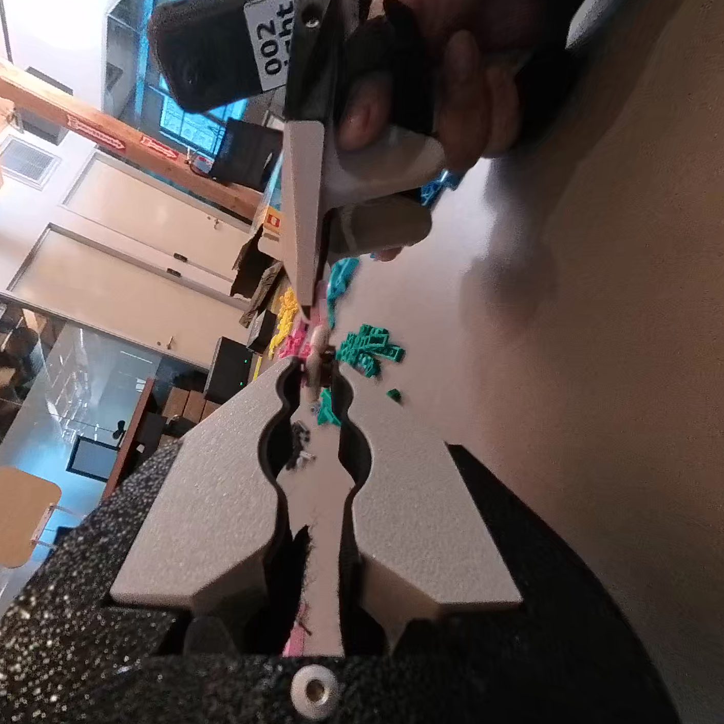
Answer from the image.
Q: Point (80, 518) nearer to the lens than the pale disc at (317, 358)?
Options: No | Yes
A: No
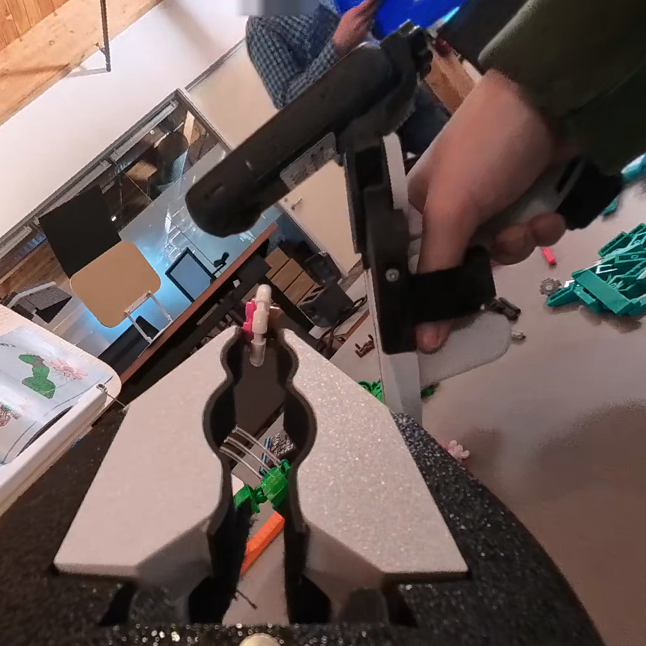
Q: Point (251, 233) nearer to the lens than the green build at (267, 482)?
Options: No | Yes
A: No
